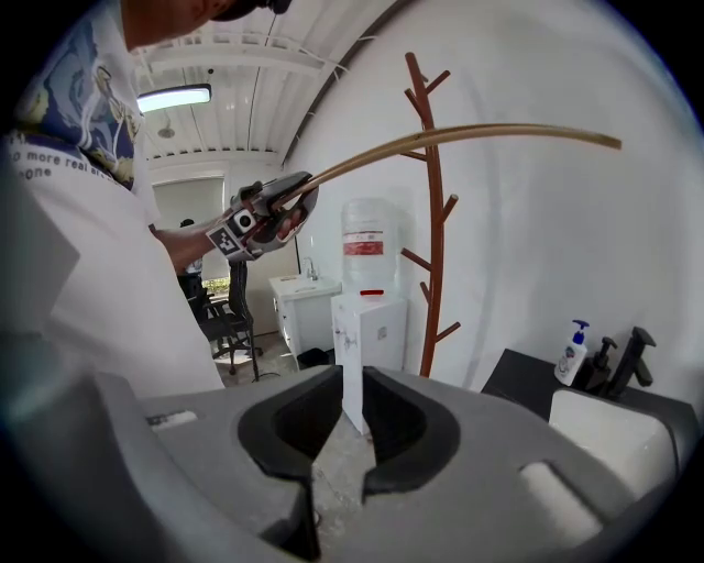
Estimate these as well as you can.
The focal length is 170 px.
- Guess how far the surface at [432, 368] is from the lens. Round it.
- Somewhere near 70cm.
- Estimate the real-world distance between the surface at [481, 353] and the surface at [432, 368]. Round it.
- Best guess: 27cm.
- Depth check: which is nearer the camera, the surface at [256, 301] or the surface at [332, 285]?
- The surface at [332, 285], I think.
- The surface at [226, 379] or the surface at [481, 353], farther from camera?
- The surface at [226, 379] lies farther out.
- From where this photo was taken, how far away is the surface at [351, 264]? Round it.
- Roughly 74cm.
